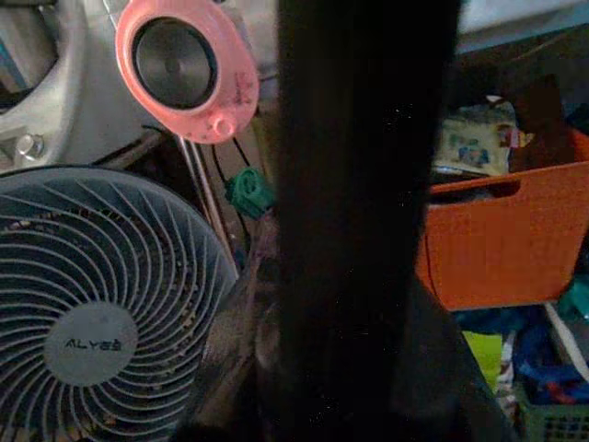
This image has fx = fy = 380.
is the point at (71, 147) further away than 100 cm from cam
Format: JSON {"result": false}
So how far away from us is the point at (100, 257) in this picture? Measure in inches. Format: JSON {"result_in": 11.3}
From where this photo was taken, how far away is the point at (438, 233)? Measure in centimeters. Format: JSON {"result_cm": 45.0}
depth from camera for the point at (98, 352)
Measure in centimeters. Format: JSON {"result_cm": 28.0}
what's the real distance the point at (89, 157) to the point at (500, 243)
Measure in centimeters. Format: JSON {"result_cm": 65.1}
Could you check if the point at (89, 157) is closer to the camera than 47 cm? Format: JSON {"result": false}
